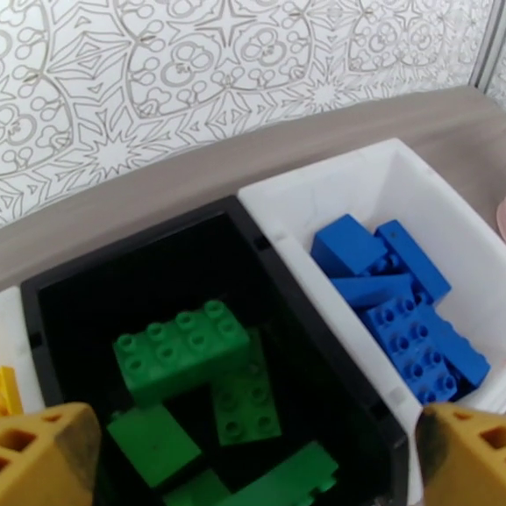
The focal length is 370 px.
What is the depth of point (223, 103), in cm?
33.7
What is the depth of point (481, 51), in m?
0.441
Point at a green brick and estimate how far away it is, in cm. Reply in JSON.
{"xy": [174, 356], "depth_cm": 16.2}
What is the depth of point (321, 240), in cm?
22.7
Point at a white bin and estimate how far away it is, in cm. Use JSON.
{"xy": [380, 181], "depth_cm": 23.1}
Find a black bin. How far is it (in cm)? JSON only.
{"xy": [209, 253], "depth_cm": 19.1}
